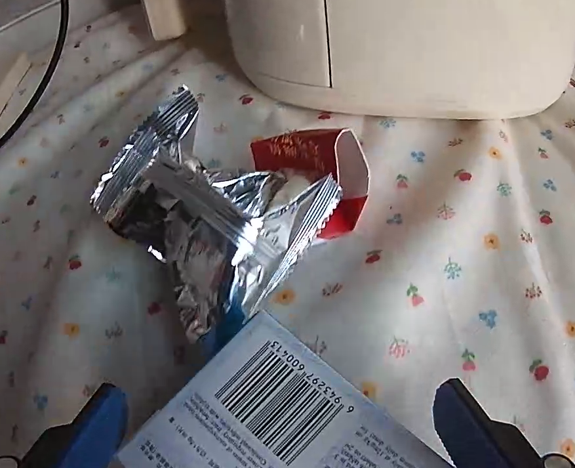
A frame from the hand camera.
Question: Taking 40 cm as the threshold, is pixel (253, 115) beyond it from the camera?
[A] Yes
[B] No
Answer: [B] No

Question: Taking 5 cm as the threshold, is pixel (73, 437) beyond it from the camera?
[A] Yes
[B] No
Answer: [A] Yes

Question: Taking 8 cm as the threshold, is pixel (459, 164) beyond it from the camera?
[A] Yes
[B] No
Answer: [A] Yes

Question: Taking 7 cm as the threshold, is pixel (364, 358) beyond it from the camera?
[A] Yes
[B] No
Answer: [A] Yes

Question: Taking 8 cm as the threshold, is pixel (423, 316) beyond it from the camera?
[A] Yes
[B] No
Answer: [A] Yes

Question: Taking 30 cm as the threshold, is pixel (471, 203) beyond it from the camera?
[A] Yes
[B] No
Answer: [B] No

